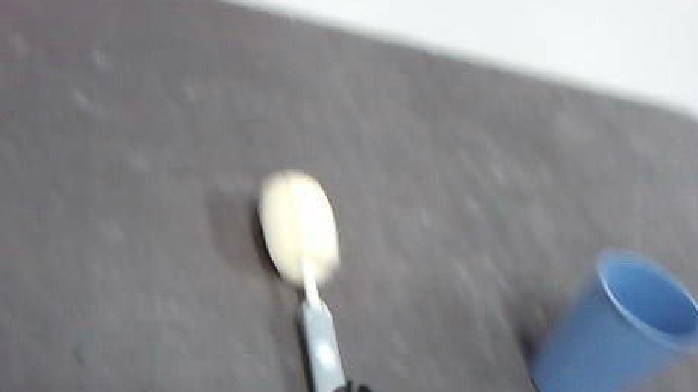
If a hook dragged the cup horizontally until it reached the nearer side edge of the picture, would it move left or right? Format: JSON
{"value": "right"}

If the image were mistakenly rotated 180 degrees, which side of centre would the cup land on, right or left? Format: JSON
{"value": "left"}

